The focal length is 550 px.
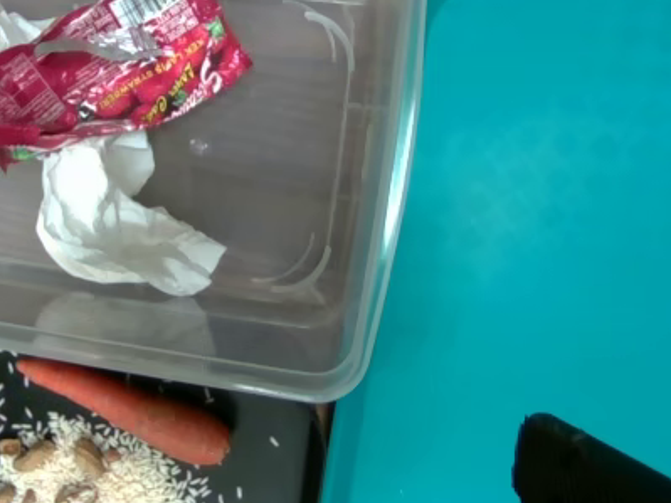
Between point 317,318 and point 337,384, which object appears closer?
point 337,384

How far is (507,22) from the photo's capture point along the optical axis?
283mm

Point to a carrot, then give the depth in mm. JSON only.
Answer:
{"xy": [130, 407], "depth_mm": 288}

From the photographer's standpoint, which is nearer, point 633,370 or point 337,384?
point 337,384

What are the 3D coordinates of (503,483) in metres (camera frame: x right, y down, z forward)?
(0.089, 0.124, 0.309)

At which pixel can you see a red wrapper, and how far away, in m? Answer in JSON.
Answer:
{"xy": [88, 79], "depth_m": 0.244}

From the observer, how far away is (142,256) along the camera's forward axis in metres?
0.260

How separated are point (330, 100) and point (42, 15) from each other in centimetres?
16.8

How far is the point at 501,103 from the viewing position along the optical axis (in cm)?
28.8

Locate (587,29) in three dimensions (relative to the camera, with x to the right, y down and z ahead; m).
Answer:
(0.122, -0.109, 0.283)

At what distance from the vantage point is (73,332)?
216mm

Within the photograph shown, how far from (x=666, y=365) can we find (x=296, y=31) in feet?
0.833

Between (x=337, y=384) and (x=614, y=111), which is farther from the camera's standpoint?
(x=614, y=111)

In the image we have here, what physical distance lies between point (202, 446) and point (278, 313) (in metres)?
0.082

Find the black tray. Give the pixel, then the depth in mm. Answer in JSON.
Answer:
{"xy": [290, 466], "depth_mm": 311}

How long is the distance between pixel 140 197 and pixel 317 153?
0.333ft

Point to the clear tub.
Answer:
[390, 189]

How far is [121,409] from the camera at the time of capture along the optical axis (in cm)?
28.7

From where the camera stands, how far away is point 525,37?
0.932ft

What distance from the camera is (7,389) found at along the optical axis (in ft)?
1.015

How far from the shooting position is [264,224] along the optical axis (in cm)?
29.7
